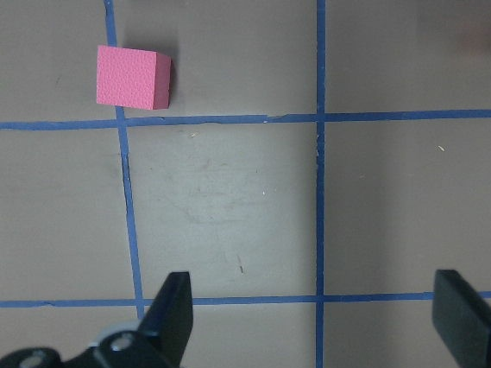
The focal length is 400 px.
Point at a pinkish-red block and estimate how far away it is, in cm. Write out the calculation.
Position in the image: (131, 76)
Endpoints: (97, 74), (171, 83)
Size in pixels = sqrt((171 - 97)^2 + (83 - 74)^2) = 75 px
True size ≈ 8.0 cm
Depth = focal length * true size / size in pixels = 400 * 8.0 / 75 = 42.7 cm
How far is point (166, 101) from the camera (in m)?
0.476
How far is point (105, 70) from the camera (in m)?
0.417
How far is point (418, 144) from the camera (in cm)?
49.7
